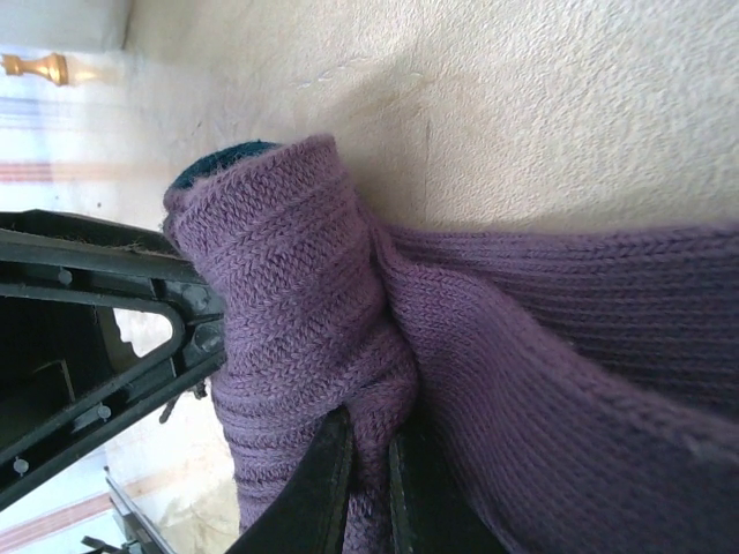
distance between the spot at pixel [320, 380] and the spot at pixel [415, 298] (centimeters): 2.3
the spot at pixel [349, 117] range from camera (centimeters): 10.7
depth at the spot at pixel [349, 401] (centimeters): 8.1
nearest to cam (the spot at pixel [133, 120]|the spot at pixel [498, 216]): spot at pixel [498, 216]
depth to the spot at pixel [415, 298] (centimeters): 8.4
